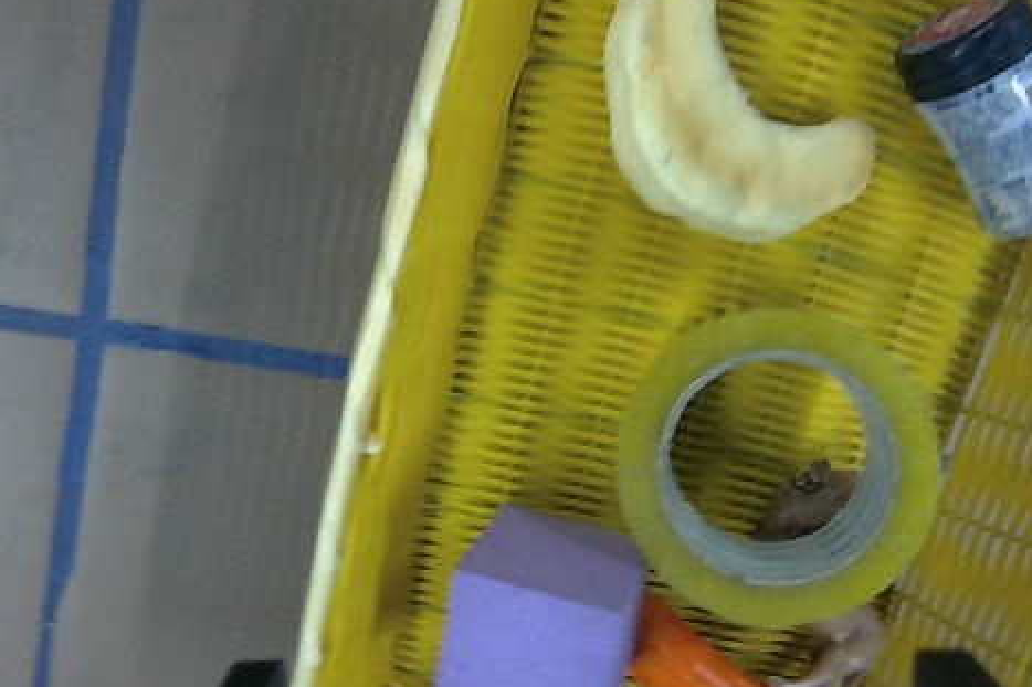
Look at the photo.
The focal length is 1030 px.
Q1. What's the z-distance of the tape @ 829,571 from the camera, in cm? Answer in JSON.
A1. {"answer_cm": 35.5}

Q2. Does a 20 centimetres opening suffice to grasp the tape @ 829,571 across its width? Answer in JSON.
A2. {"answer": true}

